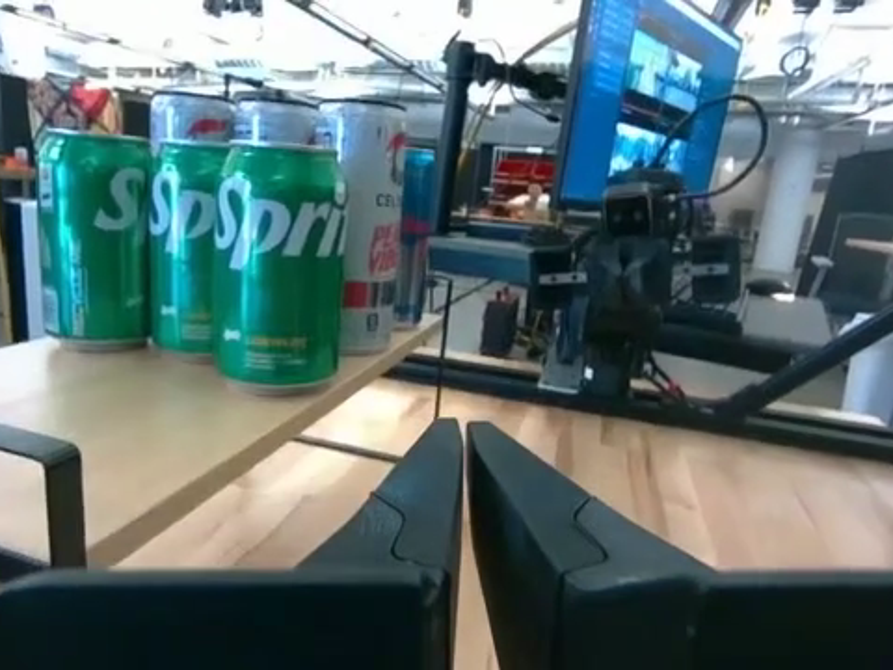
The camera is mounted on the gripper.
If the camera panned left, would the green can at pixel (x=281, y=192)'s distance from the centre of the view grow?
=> no
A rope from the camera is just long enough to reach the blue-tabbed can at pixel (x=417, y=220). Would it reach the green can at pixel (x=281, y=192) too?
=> yes
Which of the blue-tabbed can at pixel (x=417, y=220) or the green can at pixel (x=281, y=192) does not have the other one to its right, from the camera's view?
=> the blue-tabbed can
